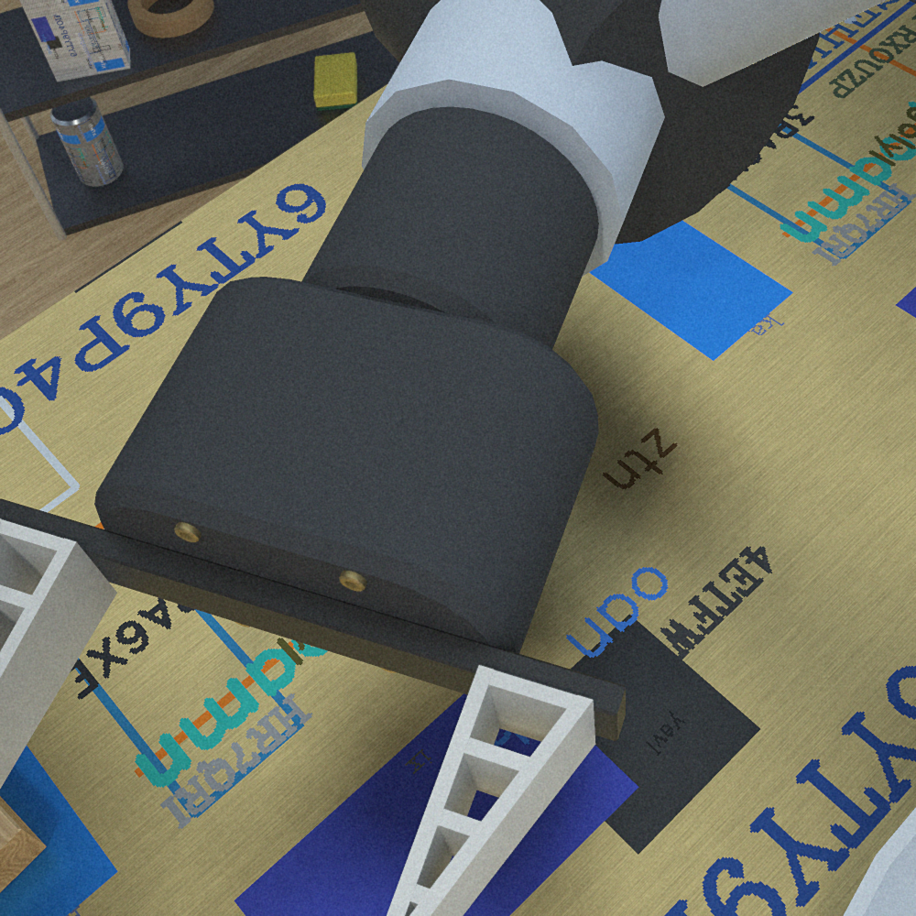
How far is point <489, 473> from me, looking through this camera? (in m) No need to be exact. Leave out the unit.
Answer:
0.21
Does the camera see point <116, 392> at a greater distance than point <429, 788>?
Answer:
yes
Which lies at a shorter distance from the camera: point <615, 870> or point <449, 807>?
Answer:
point <449, 807>
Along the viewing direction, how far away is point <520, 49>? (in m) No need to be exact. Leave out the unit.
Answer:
0.26
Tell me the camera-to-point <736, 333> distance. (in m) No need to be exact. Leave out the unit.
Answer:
0.39
